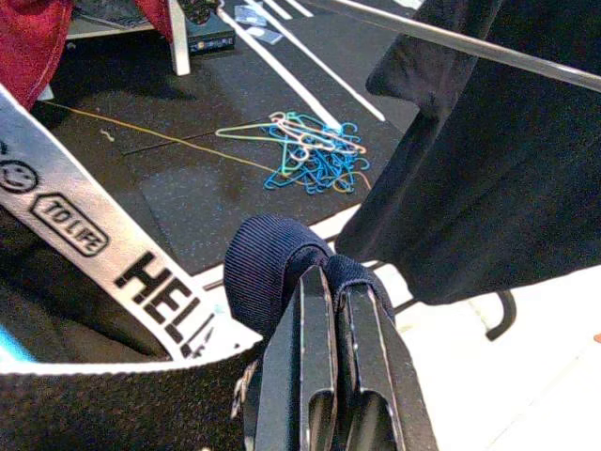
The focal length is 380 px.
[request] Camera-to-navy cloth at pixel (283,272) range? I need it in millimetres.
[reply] 108
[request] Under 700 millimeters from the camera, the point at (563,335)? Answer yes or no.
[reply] No.
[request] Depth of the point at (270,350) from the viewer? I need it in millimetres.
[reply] 74
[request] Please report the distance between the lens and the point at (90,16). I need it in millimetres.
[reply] 1102
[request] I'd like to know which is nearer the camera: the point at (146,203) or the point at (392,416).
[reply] point at (392,416)
